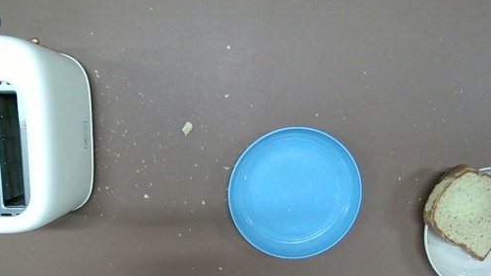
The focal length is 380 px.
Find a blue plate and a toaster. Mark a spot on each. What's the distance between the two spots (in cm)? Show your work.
Blue plate: pixel (296, 188), depth ≈ 58.1 cm
Toaster: pixel (29, 90), depth ≈ 41.0 cm
Offset across the image ≈ 34.5 cm
Depth offset = 58.1 − 41.0 = 17.1 cm
Total distance = √(offset across the image² + depth offset²) = √(34.5² + 17.1²) = 38.5 cm
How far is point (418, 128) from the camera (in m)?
0.57
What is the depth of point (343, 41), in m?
0.55
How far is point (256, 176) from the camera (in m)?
0.58
